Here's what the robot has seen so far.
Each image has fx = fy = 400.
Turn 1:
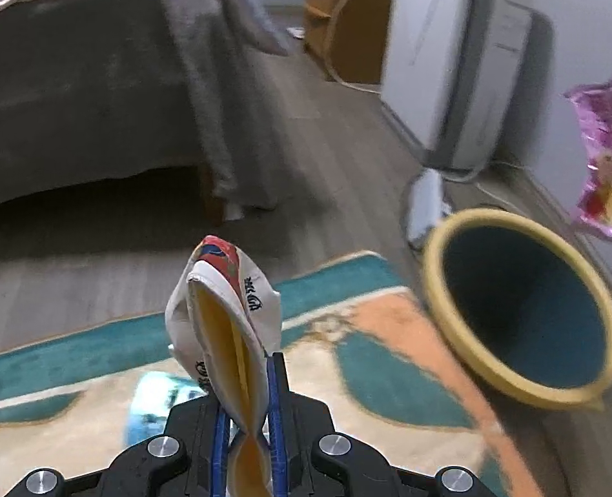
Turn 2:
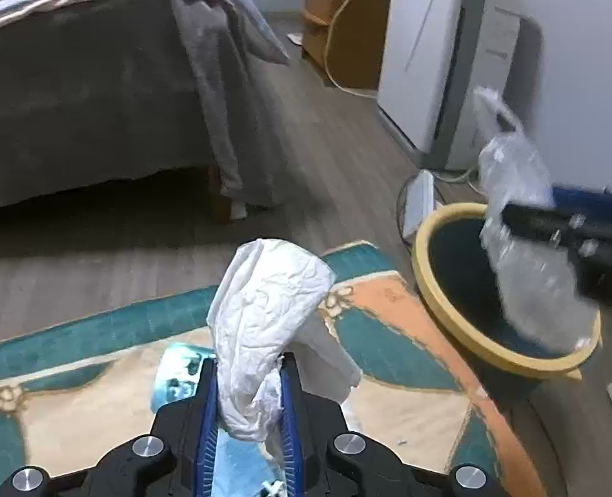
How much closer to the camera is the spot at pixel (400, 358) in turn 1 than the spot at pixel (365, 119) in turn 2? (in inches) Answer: 40.1 inches
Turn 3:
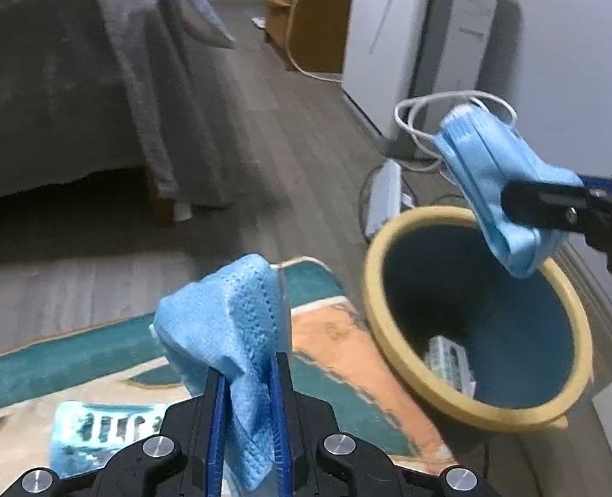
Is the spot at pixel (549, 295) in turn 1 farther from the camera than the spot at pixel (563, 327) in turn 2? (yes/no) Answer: yes
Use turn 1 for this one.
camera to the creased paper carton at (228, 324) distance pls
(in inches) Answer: 3.3 inches
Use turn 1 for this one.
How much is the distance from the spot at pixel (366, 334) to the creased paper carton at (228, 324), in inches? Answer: 10.6 inches
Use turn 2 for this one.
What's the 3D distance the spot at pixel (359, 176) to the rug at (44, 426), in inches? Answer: 36.5 inches
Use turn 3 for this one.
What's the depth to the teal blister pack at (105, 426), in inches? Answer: 9.2 inches
